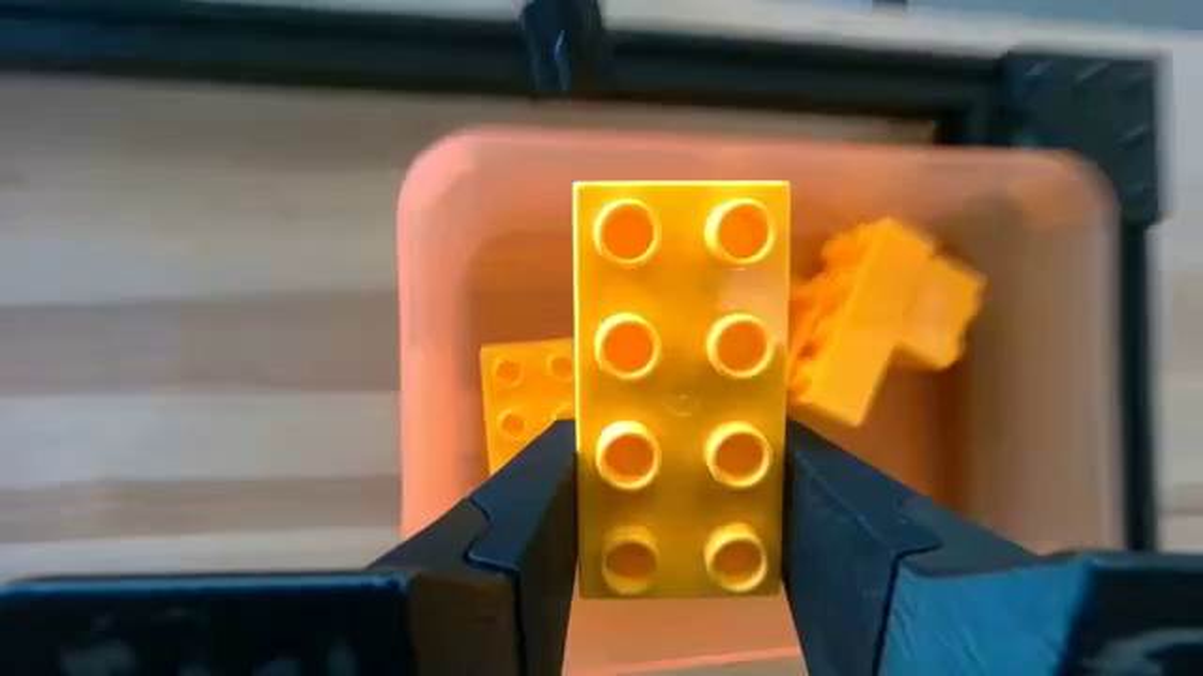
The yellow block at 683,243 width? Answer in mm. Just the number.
30
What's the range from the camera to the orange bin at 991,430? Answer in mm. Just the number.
211
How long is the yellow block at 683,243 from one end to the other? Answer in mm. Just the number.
60
